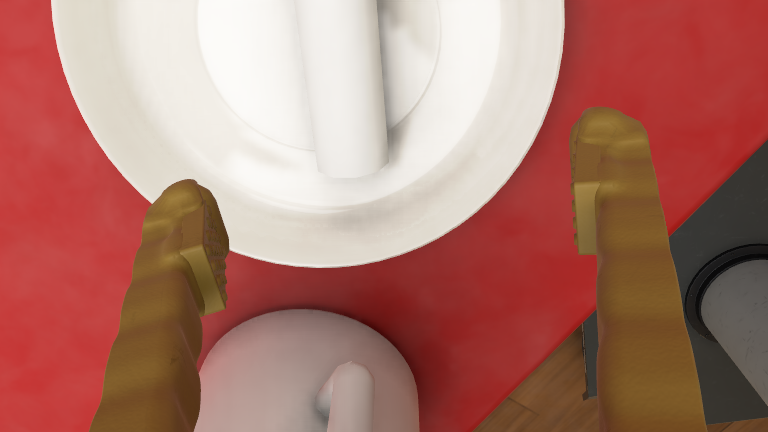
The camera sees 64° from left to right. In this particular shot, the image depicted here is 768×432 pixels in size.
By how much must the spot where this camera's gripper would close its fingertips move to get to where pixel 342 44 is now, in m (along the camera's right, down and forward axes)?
(-0.023, -0.077, 0.137)

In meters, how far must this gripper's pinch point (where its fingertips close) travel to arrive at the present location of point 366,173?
0.176

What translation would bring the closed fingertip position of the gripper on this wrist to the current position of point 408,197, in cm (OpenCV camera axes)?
(1.3, -0.3, 20.8)

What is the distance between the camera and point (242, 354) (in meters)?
0.406

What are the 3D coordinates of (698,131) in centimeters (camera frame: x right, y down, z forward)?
(19.5, -5.2, 38.3)

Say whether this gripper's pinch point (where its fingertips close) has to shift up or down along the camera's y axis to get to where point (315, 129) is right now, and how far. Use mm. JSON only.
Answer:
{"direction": "up", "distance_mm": 39}

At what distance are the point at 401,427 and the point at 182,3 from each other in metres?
0.286

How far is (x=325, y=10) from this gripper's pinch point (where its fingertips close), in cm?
16.2

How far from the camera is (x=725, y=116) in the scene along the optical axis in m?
0.378

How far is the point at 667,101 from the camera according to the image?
0.375m

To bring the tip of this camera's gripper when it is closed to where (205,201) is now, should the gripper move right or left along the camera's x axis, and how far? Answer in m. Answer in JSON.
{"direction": "left", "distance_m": 0.050}

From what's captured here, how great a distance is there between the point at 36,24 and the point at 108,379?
0.336m

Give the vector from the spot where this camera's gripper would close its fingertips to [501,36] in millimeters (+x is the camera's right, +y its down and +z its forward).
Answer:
(63, -91, 169)

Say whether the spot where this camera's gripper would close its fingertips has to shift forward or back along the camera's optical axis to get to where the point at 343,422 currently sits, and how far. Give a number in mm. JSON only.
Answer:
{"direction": "forward", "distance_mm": 105}

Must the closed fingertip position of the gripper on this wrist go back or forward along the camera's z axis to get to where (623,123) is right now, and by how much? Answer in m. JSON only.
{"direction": "back", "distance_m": 0.024}

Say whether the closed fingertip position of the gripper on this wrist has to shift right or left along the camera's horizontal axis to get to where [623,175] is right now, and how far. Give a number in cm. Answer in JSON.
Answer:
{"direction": "right", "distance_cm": 4.9}

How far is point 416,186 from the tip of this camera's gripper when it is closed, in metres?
0.209

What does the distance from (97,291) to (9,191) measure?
0.293 ft

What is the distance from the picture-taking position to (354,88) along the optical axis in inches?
12.73

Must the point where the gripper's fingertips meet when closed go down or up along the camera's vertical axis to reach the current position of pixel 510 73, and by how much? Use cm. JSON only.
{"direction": "up", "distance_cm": 7.1}
